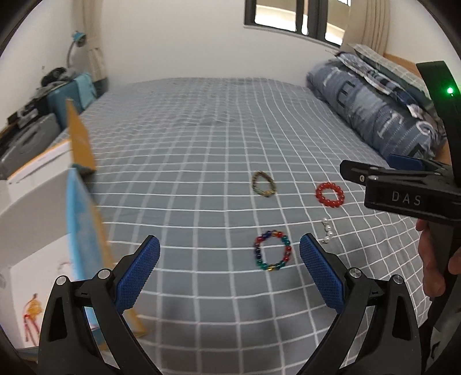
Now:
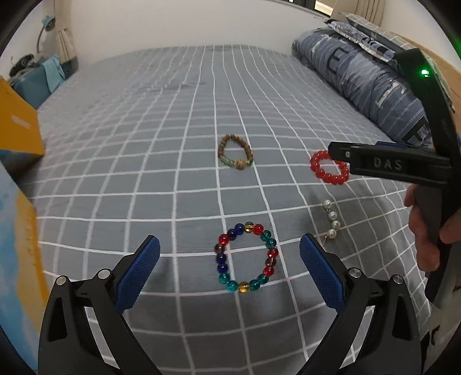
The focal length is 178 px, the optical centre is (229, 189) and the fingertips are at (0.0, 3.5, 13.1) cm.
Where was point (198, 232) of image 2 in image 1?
[243, 235]
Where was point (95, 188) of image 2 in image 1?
[162, 204]
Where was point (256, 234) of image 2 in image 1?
[278, 237]
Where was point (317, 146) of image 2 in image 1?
[322, 178]
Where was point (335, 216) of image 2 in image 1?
[330, 228]
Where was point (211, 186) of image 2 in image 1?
[249, 208]
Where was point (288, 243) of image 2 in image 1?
[298, 243]
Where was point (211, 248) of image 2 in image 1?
[251, 245]
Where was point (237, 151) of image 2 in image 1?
[265, 184]
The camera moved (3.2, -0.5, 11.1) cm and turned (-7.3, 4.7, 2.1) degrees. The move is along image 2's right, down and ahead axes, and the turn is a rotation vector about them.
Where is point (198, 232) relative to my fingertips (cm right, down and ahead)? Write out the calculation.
Same point in image 1: (243, 235)
Lens distortion: too large to triangulate
Depth by eye ≈ 16.6 cm
Right of the camera = (x - centre x) * depth / focal length = (198 - 229) * 16.6 / 178 = -2.9 cm
Down from the camera = (y - centre y) * depth / focal length = (232 - 189) * 16.6 / 178 = 4.0 cm
Offset = (right, down, depth) - fingertips = (-2.9, 4.0, 16.6) - (0.0, 3.5, 13.1) = (-2.9, 0.5, 3.5) cm
Between the fingers? no
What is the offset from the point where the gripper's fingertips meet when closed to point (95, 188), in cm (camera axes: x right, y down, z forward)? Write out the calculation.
Same point in image 1: (162, 204)
Lens distortion: too large to triangulate
Depth by eye ≈ 18.5 cm
Right of the camera ≈ -17.6 cm
Down from the camera ≈ -0.2 cm
Offset = (right, down, depth) - fingertips = (-17.6, -0.2, 18.5) - (0.0, 3.5, 13.1) = (-17.6, -3.7, 5.4) cm
Between the fingers? no
